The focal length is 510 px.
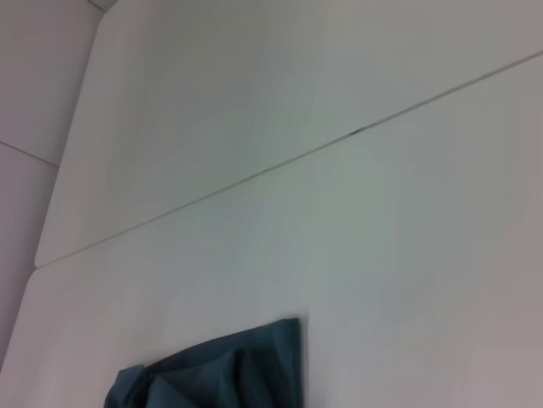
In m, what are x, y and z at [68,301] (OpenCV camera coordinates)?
(-0.293, 0.141, 0.754)

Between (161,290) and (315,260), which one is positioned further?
(161,290)

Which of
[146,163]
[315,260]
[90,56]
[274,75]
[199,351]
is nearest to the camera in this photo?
[315,260]

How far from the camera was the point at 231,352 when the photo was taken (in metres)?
0.449

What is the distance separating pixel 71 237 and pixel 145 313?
31.3cm

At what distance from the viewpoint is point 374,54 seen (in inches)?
18.58

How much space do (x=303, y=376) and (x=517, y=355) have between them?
0.529ft

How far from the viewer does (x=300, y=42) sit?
56.5cm

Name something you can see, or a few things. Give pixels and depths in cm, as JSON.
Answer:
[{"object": "small dark fleck", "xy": [355, 131], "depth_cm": 45.4}]

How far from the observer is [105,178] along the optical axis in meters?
0.823

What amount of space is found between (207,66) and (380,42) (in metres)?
0.303

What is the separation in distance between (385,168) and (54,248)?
652 millimetres

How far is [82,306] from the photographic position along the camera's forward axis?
2.355 feet

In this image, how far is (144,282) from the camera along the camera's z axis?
620mm

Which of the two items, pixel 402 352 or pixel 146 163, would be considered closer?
pixel 402 352

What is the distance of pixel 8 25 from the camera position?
3.301ft

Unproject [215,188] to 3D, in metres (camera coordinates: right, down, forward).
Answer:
(-0.063, -0.017, 0.581)

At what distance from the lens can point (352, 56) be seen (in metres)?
0.492
